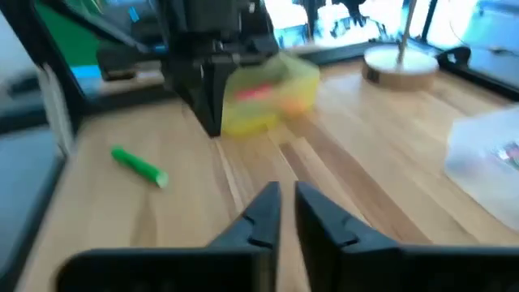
- the green marker left/right from fingers (mm): left 157
- fingers to the yellow bin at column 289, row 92 forward along the approach axis (mm): 331
- the green marker along-axis offset from the fingertips (mm): 218
